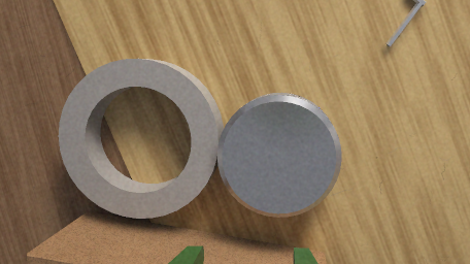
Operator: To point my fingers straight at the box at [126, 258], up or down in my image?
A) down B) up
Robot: A) down
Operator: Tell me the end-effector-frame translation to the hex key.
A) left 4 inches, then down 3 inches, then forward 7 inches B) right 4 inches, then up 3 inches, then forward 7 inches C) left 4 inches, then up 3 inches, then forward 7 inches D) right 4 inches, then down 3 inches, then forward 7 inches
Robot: B) right 4 inches, then up 3 inches, then forward 7 inches
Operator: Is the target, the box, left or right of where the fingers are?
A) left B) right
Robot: A) left
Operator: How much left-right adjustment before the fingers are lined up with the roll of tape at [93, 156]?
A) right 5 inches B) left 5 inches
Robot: B) left 5 inches
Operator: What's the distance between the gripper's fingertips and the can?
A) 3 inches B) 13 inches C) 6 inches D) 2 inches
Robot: C) 6 inches
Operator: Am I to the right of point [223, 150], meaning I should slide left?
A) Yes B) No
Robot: A) Yes
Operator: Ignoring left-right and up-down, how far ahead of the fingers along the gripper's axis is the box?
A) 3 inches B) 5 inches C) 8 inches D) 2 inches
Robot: B) 5 inches
